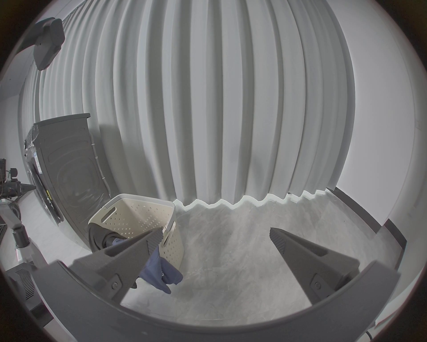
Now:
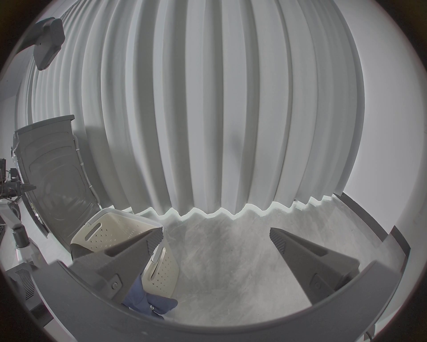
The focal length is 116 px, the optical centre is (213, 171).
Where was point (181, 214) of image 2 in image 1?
[185, 205]
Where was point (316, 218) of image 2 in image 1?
[308, 209]
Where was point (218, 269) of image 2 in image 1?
[218, 250]
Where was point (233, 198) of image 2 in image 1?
[232, 190]
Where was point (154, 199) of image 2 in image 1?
[161, 190]
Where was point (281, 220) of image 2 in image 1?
[276, 210]
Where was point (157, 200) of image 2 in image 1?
[164, 190]
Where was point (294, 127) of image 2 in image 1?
[284, 127]
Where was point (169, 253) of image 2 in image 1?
[177, 230]
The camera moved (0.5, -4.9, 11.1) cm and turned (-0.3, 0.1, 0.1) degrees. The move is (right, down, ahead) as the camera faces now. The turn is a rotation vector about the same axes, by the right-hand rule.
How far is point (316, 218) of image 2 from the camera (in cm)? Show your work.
In image 1: (308, 209)
Lens distortion: too large to triangulate
Depth ≈ 71.5 cm
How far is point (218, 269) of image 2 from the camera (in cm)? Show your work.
In image 1: (218, 250)
Lens distortion: too large to triangulate
Depth ≈ 48.7 cm
